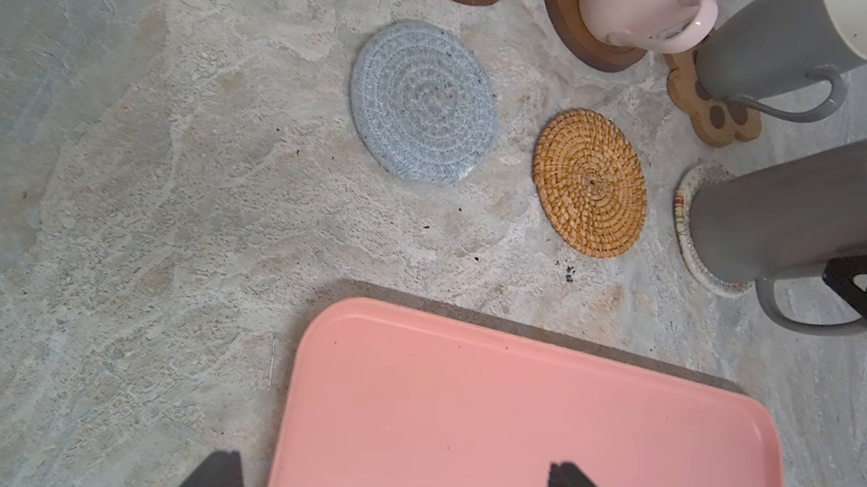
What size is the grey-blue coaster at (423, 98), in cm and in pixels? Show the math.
True size ≈ 10.4 cm
Edges: (389, 26), (454, 181)
Size in pixels = √((454 - 389)² + (181 - 26)²) = 168 px
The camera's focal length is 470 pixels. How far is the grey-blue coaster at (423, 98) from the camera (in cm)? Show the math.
Distance from the camera = focal length × true size / size in pixels = 470 × 10.4 / 168 = 29.1 cm
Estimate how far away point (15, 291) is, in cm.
20.9
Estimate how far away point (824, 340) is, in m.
0.432
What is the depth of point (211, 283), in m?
0.240
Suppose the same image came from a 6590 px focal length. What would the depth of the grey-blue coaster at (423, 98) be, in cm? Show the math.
Distance from the camera = focal length × true size / size in pixels = 6590 × 10.4 / 168 = 408.0 cm
